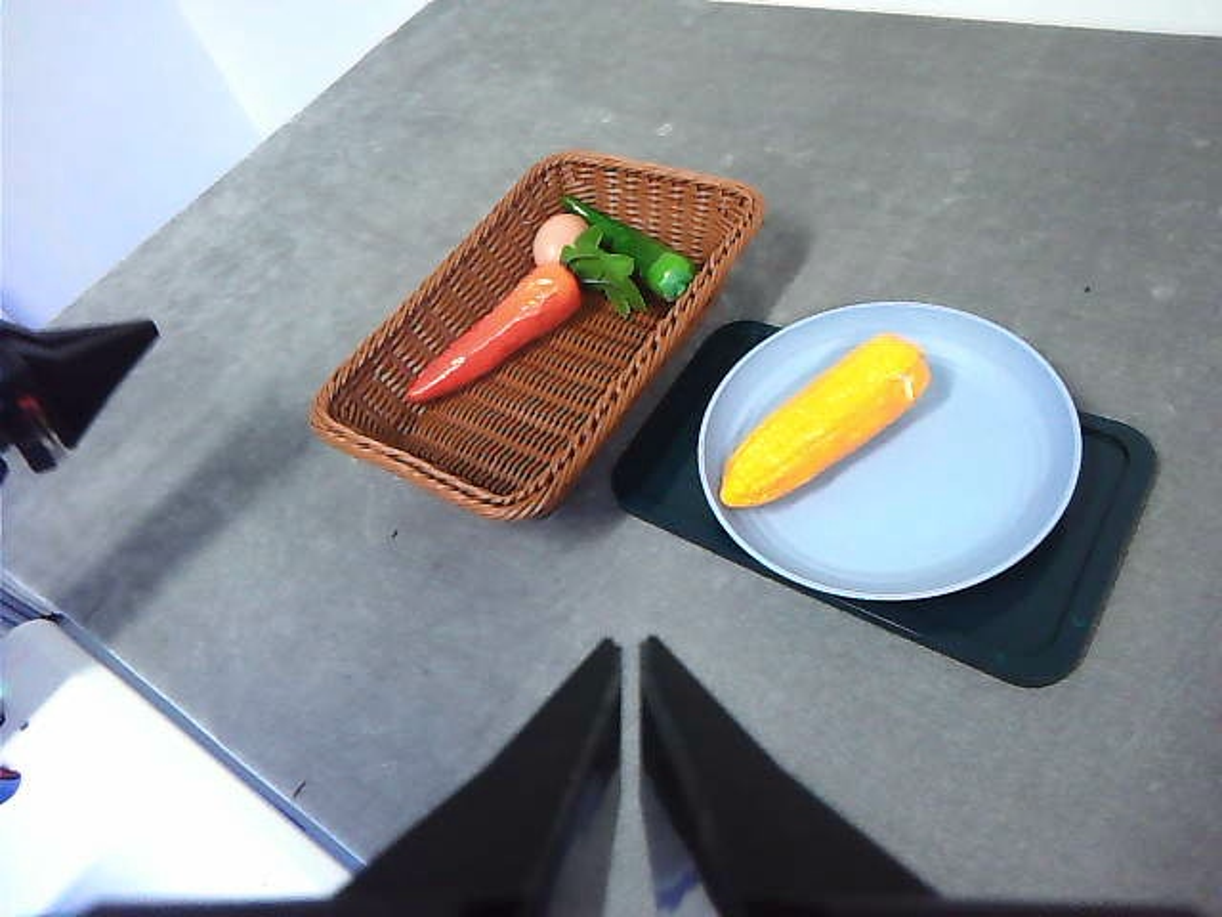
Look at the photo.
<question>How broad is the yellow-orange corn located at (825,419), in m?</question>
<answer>0.044m</answer>
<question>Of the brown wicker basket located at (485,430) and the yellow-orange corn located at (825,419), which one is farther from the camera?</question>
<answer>the brown wicker basket</answer>
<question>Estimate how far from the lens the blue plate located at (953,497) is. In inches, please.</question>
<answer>18.0in</answer>
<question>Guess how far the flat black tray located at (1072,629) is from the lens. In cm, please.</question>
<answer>40.5cm</answer>
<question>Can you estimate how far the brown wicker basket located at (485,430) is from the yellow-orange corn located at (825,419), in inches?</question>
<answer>8.8in</answer>
